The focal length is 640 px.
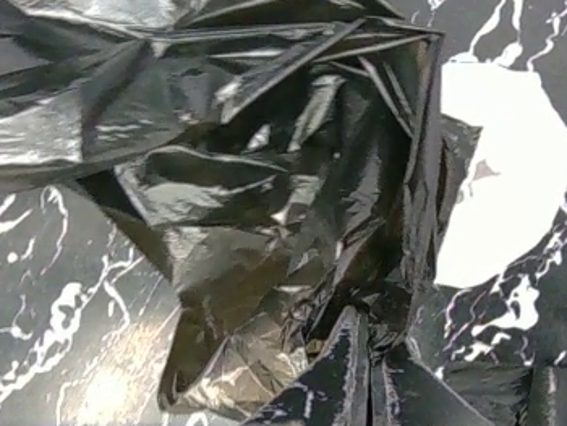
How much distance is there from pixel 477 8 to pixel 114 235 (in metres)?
0.334

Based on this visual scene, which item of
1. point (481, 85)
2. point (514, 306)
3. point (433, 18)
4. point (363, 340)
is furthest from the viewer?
point (433, 18)

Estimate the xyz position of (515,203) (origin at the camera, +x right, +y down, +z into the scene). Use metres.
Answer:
(0.141, -0.006, 0.372)

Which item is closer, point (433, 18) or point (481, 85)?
point (481, 85)

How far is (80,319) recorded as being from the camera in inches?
20.27

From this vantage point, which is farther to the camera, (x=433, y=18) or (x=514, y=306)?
(x=433, y=18)

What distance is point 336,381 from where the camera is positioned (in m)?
0.097

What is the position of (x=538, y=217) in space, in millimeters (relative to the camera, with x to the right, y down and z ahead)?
(156, 3, 372)

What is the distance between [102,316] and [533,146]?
0.344 metres

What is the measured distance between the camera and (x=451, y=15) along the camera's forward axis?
489mm

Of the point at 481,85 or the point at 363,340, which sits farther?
the point at 481,85

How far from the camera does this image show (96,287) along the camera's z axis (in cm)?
51.6

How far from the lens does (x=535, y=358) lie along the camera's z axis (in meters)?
0.442

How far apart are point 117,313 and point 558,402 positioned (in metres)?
0.336

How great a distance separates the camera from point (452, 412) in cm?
8.2

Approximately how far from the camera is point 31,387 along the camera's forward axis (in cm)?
51.5

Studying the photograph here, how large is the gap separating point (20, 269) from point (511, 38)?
1.392ft

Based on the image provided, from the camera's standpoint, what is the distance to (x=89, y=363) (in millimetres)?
509

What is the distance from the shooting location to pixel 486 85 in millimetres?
368

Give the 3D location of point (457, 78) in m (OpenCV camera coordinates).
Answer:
(0.104, -0.081, 0.372)

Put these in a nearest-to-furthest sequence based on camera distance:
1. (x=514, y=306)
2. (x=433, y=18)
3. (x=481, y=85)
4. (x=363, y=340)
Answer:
1. (x=363, y=340)
2. (x=481, y=85)
3. (x=514, y=306)
4. (x=433, y=18)

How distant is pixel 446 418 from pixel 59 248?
0.486 metres

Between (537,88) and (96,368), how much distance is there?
38.0cm
